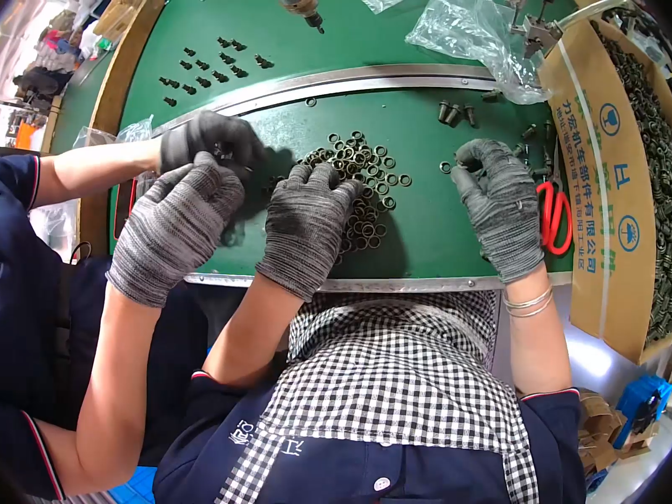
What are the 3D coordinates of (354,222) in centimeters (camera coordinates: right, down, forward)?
(2.2, -3.5, 30.8)

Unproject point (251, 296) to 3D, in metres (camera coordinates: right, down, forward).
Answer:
(-0.081, 0.043, 0.240)

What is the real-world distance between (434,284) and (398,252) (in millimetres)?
58

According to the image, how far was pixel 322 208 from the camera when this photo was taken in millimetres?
228

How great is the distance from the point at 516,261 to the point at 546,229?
0.121 meters

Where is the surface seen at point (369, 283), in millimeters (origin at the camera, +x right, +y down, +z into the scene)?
(40, 39, 311)

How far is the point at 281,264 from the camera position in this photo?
9.05 inches

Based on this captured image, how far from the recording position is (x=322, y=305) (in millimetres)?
433

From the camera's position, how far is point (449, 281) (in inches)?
11.32

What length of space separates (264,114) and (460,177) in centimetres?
28.8

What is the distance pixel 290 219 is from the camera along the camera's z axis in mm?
232

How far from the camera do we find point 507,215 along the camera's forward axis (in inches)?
7.23

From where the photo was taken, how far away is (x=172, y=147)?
0.239m

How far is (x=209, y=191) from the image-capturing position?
0.171 meters

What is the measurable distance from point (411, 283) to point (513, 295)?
0.124 m

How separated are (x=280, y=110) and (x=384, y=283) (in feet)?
0.924

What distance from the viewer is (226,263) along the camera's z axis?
36.0 centimetres
